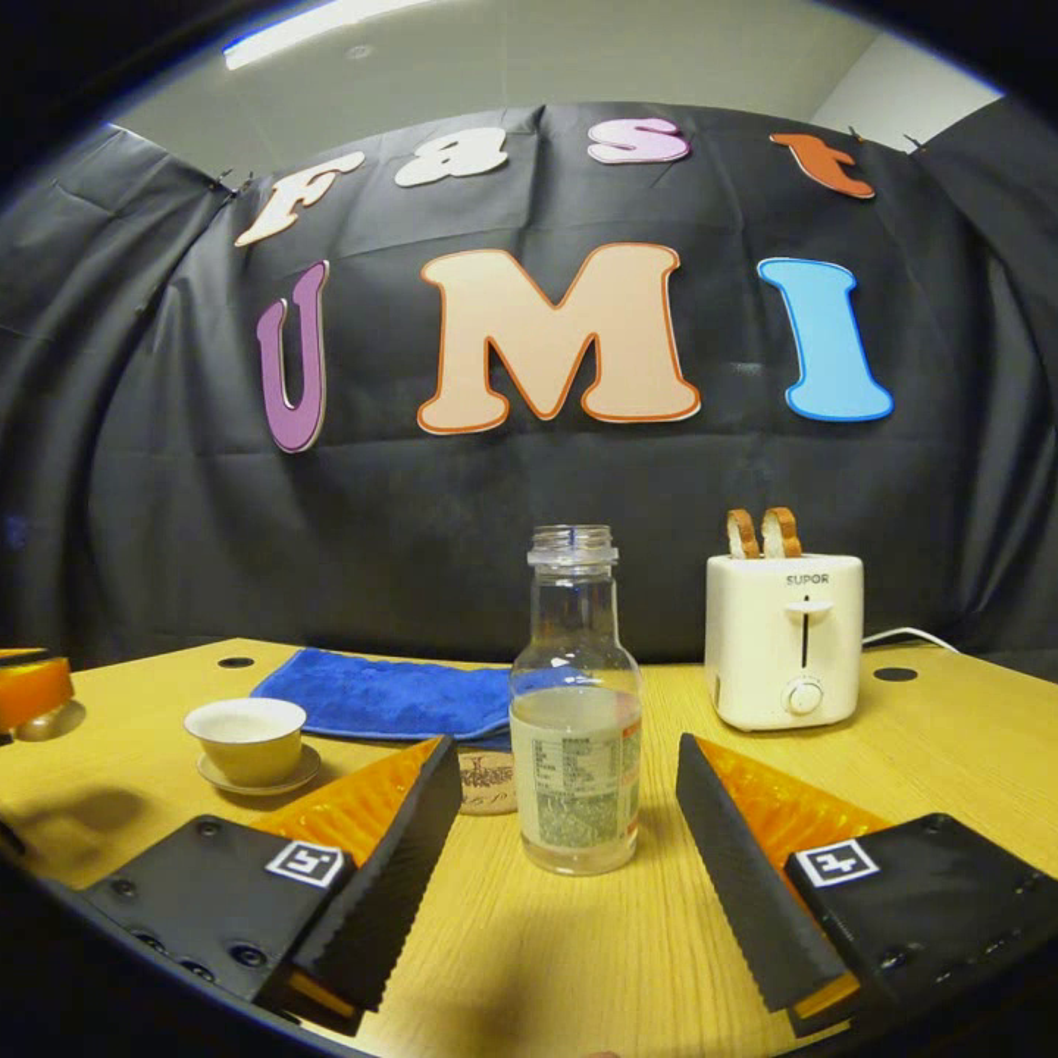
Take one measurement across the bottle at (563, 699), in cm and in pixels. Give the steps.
Actual size ~ 5.7 cm
Edges: (510, 699), (641, 699)
Size in pixels = 641 - 510 = 131 px
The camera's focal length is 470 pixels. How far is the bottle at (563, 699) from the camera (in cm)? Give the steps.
Distance = focal length * actual size / size in pixels = 470 * 5.7 / 131 = 20.5 cm
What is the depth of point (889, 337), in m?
0.534
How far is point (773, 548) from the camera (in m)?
0.480
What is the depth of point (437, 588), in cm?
61.1
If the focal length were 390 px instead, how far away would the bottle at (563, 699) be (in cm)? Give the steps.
Distance = focal length * actual size / size in pixels = 390 * 5.7 / 131 = 17.0 cm
